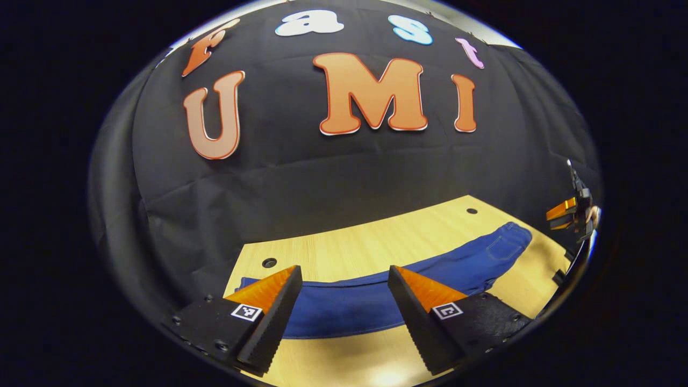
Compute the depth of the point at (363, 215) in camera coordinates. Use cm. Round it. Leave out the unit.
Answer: 68
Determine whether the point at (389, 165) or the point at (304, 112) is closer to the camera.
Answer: point at (304, 112)
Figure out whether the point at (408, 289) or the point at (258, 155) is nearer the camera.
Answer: point at (408, 289)
